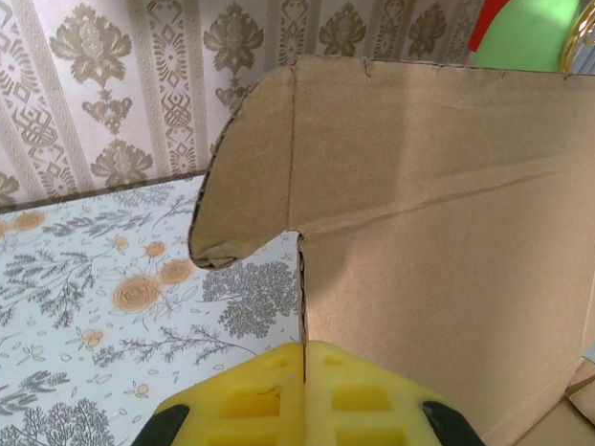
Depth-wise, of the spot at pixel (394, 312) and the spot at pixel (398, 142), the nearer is the spot at pixel (398, 142).
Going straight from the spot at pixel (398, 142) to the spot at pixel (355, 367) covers 6.9 centimeters.
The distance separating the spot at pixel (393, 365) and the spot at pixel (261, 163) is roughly 10.2 centimeters.
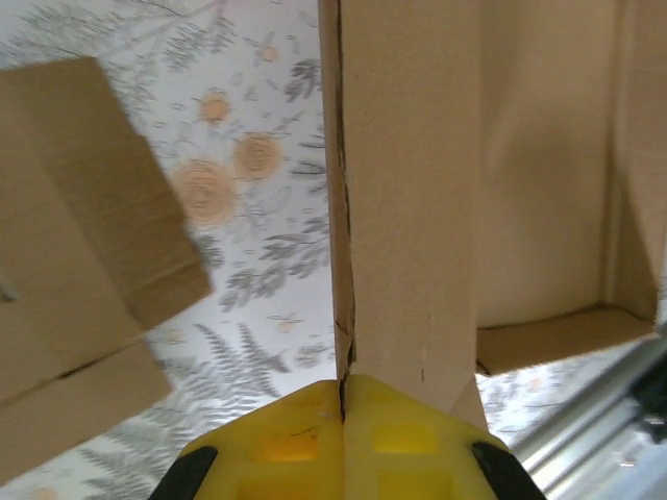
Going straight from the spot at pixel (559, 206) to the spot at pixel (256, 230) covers 21.6 centimeters.
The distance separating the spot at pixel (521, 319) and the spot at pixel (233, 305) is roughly 20.8 centimeters.
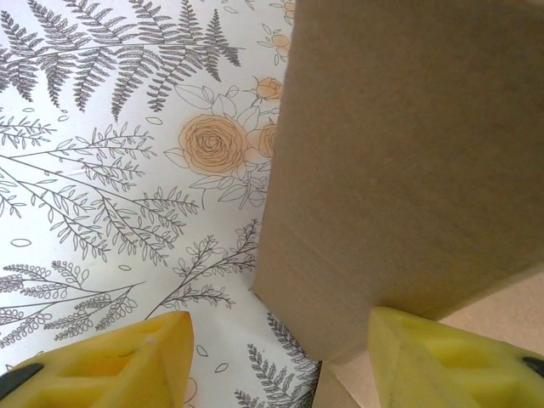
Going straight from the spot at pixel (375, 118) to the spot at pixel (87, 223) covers 15.2 centimeters.
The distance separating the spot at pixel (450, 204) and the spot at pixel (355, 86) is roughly 2.9 centimeters.
